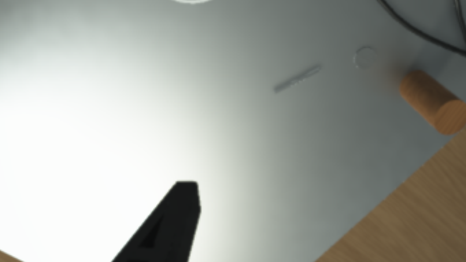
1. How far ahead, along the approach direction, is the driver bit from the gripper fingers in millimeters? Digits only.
363
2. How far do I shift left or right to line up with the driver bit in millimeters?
left: 18
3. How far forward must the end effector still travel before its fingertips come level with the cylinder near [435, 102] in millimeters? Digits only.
329
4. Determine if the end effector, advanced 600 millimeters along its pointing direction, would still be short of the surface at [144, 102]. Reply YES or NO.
NO
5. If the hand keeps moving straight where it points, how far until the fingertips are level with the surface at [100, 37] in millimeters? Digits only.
327
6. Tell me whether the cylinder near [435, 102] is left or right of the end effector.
right
